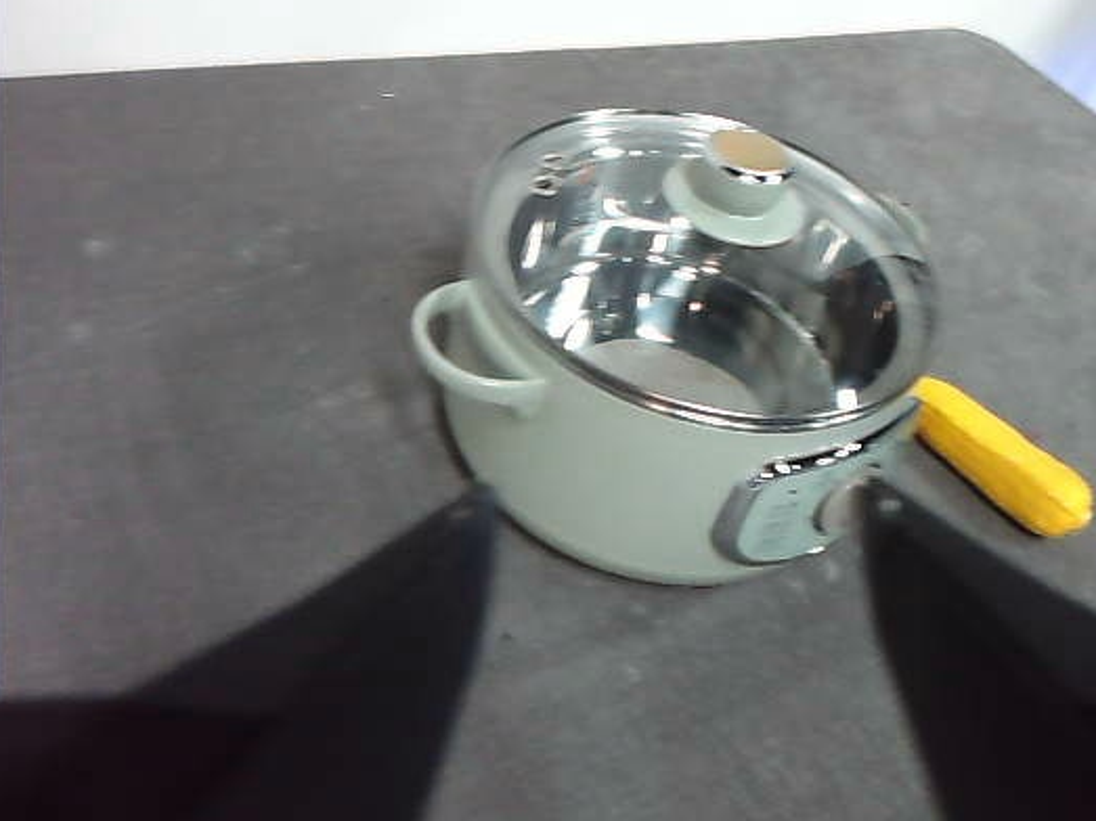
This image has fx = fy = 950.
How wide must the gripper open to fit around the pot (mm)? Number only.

217

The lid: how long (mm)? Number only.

233

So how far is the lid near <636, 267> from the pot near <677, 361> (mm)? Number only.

69

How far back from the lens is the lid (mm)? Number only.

573

